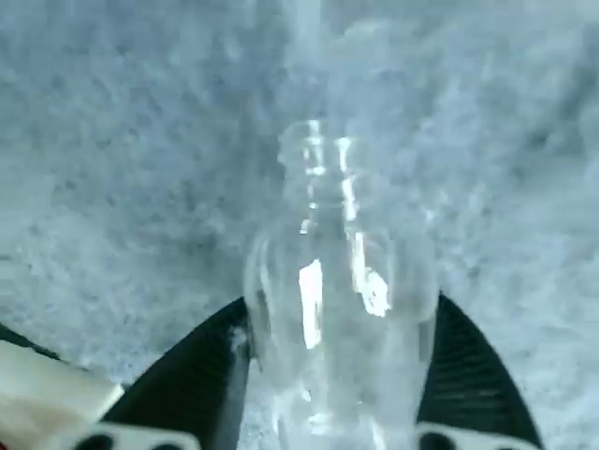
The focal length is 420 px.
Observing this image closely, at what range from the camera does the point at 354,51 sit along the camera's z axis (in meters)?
0.086

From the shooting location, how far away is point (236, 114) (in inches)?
3.76

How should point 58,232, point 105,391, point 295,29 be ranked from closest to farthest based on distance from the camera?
point 295,29, point 58,232, point 105,391

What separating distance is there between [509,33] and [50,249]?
12.8 cm

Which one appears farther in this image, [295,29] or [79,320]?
[79,320]

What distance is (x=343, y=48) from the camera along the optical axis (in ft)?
0.282

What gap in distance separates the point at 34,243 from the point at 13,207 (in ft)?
0.038

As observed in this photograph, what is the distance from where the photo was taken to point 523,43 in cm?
8.1

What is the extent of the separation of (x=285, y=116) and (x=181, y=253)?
50 mm

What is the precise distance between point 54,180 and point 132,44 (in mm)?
44

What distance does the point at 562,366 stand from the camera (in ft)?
0.387

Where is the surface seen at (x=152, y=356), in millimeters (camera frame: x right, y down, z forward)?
(-52, 43, 138)

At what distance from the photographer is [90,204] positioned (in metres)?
0.113

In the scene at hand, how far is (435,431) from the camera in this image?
0.075 metres

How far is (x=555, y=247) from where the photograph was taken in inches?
3.98

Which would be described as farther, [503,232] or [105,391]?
[105,391]

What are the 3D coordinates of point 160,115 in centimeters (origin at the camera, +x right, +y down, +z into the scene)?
(-3.5, -2.5, 9.8)
